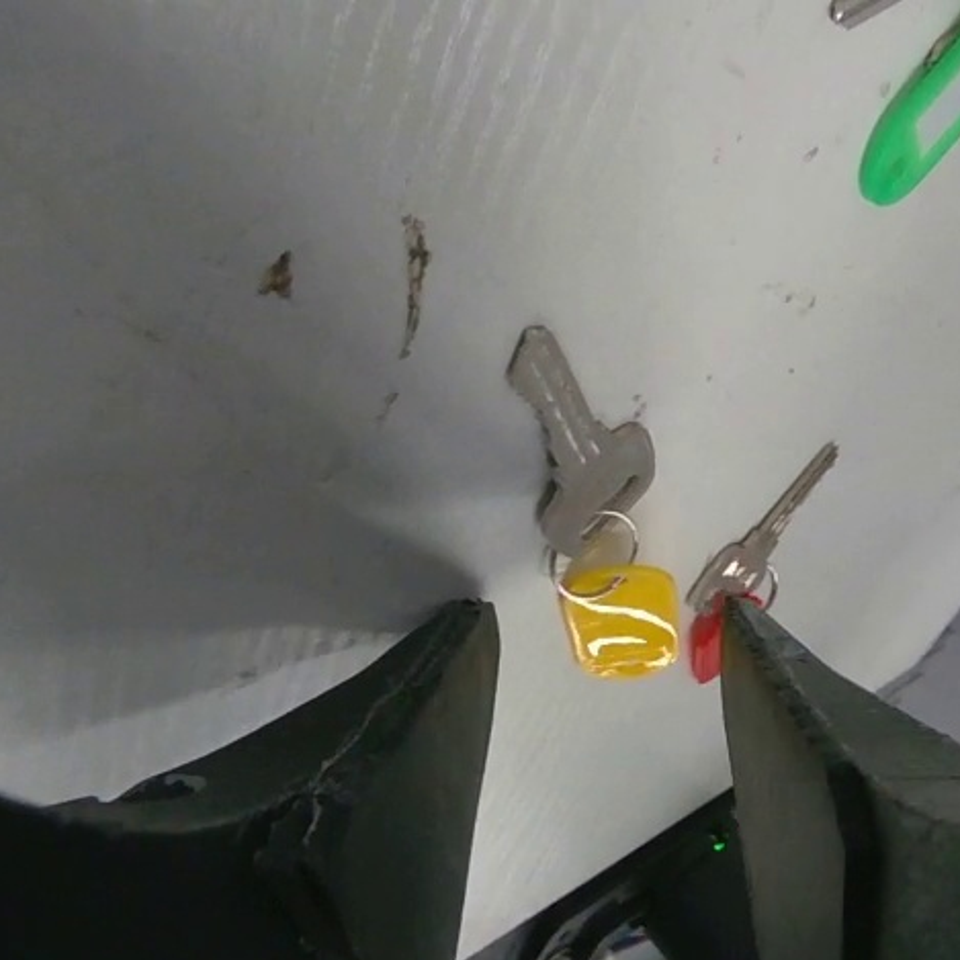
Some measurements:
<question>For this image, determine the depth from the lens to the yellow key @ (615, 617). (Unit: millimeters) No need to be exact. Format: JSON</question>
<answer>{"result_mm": 167}</answer>
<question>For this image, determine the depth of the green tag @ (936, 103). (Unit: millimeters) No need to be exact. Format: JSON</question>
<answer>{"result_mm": 146}</answer>
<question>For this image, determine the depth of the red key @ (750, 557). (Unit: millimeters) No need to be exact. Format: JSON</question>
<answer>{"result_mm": 225}</answer>
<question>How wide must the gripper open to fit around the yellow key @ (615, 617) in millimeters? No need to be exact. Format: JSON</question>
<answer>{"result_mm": 23}</answer>
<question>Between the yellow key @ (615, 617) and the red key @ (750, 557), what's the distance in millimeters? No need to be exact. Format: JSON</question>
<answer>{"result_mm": 68}</answer>
